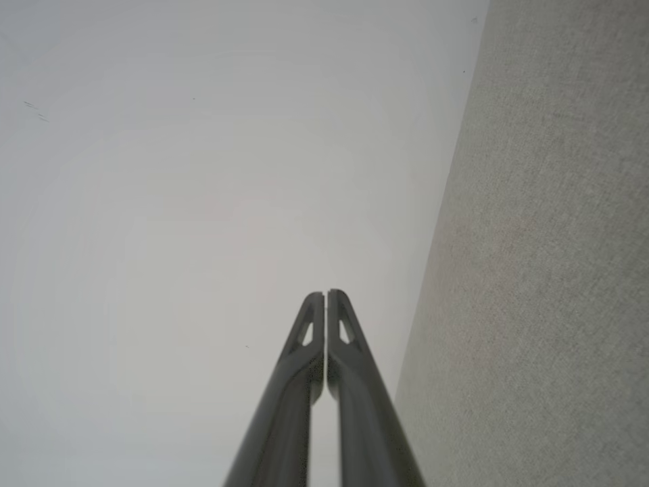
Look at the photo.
Less than 10 cm from the camera: is that where point [586, 151] is? (Y/N)
=> N
Depth-wise, point [328, 27] or point [533, 378]: which comes first?
=> point [533, 378]
Which object has the greater depth, point [224, 334] or point [612, 285]?
=> point [224, 334]
Give the depth of point [49, 268] relative to the camera.
=> 59.2 cm
Estimate depth: point [272, 28].
=> 47.4 cm
